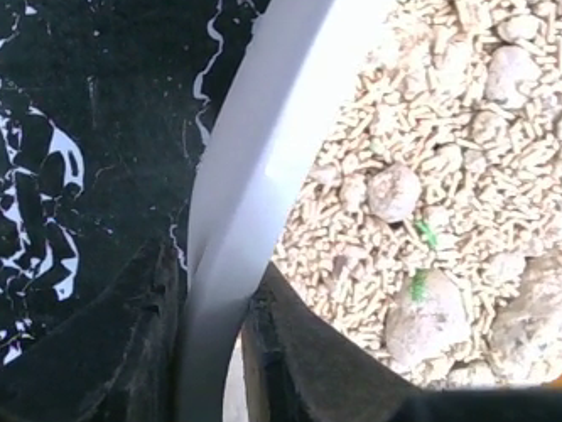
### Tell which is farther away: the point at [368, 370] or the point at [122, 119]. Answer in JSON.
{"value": "point at [122, 119]"}

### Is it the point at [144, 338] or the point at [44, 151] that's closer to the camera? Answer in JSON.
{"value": "point at [144, 338]"}

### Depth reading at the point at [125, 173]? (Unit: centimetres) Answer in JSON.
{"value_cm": 28}

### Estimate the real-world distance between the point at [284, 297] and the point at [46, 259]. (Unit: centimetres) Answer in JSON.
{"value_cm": 21}

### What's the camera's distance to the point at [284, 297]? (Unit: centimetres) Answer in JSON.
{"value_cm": 11}

